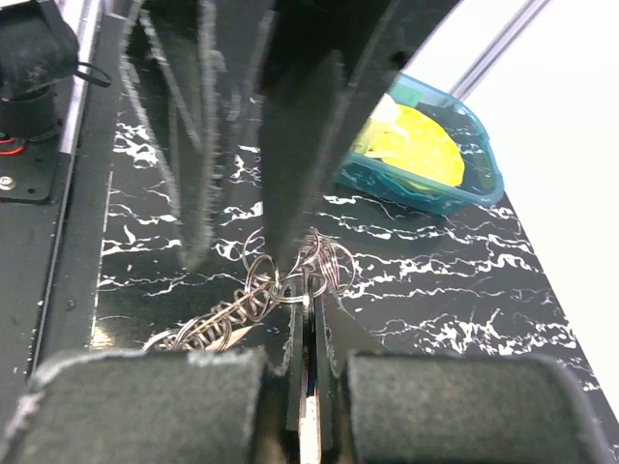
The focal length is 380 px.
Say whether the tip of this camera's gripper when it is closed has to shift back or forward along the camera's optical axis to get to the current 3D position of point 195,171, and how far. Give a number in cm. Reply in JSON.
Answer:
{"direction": "back", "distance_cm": 3.3}

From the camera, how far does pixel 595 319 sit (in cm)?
60.1

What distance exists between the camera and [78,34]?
51.7 centimetres

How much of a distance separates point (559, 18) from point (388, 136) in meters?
0.438

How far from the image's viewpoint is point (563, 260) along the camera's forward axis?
65.1 centimetres

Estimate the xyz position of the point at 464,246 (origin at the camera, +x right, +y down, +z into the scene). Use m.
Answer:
(0.250, 0.016, 0.623)

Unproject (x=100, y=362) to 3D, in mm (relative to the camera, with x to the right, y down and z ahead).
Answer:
(-19, 11, 34)

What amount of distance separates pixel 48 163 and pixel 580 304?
30.78 inches

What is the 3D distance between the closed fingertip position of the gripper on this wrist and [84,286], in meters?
0.309

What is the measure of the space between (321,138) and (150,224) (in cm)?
35.6

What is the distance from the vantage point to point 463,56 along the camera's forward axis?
791 mm

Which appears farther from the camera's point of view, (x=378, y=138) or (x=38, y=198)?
(x=378, y=138)

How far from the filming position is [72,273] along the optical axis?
366mm

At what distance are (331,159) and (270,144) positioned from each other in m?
0.033

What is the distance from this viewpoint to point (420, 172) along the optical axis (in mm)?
624

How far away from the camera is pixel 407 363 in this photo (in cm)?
3.4

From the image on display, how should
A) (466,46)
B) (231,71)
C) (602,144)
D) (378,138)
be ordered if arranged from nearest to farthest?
(231,71) → (378,138) → (602,144) → (466,46)

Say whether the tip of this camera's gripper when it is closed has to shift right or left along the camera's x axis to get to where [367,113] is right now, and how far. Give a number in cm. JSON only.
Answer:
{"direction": "right", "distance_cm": 1.9}

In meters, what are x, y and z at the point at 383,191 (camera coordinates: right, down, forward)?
(0.106, -0.067, 0.572)

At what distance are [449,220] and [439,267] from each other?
4.19 inches

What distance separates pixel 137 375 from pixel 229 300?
392 mm

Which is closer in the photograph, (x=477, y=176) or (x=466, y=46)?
(x=477, y=176)

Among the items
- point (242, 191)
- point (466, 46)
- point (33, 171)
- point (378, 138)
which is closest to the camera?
point (33, 171)

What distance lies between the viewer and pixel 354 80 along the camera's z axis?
110 millimetres

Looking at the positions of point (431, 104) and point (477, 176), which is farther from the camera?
point (431, 104)

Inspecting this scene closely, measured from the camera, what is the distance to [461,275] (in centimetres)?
58.3

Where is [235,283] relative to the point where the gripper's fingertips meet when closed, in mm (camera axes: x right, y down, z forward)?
(-85, 34, 276)
